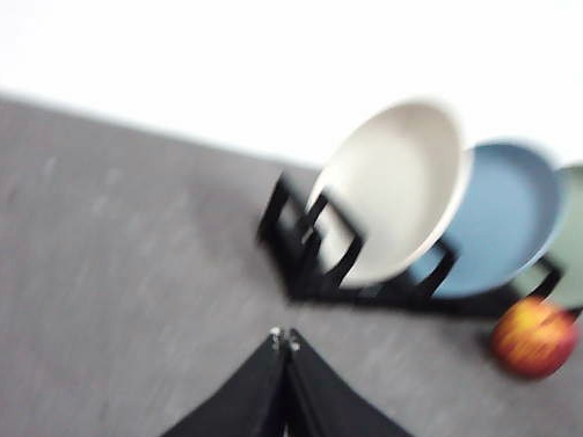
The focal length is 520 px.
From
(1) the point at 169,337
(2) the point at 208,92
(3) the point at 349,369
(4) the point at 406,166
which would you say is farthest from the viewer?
(2) the point at 208,92

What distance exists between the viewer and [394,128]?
0.575 metres

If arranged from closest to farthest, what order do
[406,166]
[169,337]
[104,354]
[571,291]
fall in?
[104,354] < [169,337] < [406,166] < [571,291]

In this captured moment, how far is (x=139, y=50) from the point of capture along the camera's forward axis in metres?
0.726

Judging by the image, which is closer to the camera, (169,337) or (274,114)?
(169,337)

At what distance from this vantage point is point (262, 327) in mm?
450

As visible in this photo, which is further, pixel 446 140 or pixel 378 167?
pixel 378 167

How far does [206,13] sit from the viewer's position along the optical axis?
73.1cm

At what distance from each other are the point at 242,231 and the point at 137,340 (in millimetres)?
245

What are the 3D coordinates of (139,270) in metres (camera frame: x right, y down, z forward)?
(-0.134, 0.046, 0.461)

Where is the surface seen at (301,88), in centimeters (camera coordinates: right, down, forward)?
(1.6, -20.3, 83.3)

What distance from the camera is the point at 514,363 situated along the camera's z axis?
1.697 ft

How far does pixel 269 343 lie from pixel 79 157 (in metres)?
0.575

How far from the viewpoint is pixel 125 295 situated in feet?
1.390

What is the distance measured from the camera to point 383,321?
533mm

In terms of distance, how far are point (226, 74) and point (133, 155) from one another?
0.631 ft

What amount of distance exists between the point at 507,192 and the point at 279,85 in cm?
38.0

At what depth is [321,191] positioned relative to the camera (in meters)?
0.568

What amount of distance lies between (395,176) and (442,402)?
9.14 inches

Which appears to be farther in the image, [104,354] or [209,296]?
[209,296]

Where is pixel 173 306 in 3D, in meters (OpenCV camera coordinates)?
(-0.098, 0.073, 0.433)

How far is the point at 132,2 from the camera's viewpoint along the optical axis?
69.5 centimetres

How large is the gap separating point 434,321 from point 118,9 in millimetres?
551
